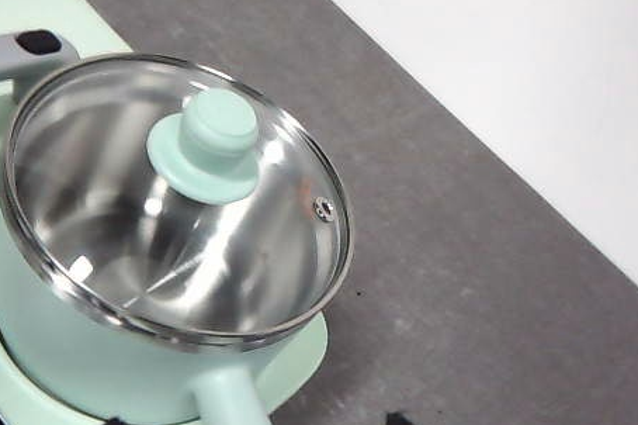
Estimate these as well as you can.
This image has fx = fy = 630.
> Suppose a sheet of paper hides the photo's left half. Would most of the lid at x=176, y=241 be hidden?
yes
> Which way must the camera pan, left or right, for the lid at x=176, y=241 to leave the frame without ever passing the middle?
right
